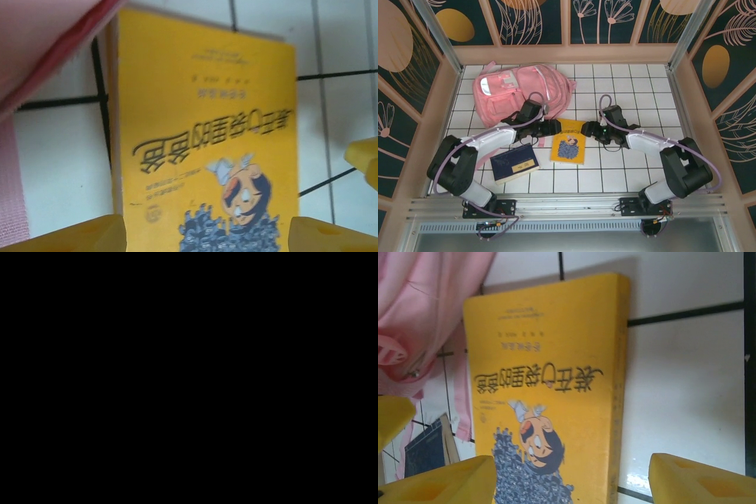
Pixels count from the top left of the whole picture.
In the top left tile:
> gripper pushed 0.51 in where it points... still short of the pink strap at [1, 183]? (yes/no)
Yes.
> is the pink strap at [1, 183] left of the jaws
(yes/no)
Yes.
